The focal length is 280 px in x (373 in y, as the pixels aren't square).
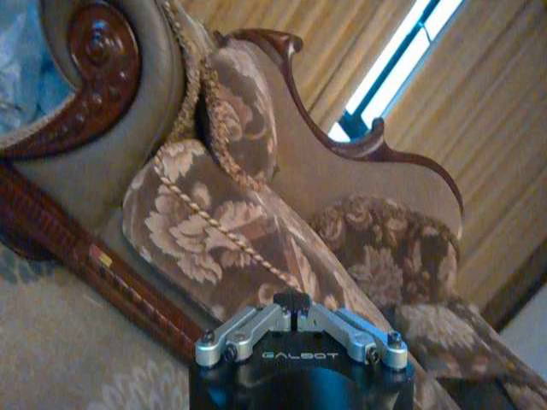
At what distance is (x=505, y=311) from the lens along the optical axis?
2.528 metres

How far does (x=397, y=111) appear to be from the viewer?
2098mm

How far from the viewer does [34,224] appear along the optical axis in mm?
658

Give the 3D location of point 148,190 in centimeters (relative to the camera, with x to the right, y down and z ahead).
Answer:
(-28.0, -2.8, 60.2)

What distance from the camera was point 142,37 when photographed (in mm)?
592

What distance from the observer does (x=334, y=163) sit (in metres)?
1.574

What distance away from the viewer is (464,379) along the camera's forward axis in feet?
3.565

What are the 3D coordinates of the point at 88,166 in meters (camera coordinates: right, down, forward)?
(-0.437, -0.072, 0.639)

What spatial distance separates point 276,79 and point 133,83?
0.969 meters

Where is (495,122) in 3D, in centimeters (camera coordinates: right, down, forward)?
(173.5, -50.8, 220.6)

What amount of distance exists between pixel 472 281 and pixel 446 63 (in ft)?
5.302

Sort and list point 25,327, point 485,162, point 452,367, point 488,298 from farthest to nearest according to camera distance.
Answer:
point 488,298, point 485,162, point 452,367, point 25,327

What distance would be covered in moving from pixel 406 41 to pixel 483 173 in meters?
1.068

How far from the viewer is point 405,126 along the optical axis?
2.135 m

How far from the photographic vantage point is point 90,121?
61.4cm

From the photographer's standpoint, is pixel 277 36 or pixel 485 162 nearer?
pixel 277 36

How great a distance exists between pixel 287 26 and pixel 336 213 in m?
1.138

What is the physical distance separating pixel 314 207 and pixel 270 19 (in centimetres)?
107.9

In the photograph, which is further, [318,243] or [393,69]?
[393,69]

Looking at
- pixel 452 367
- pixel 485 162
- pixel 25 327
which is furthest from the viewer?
pixel 485 162

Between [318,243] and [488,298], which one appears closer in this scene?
[318,243]

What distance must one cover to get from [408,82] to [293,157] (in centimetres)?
118.6

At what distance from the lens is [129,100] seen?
0.613m
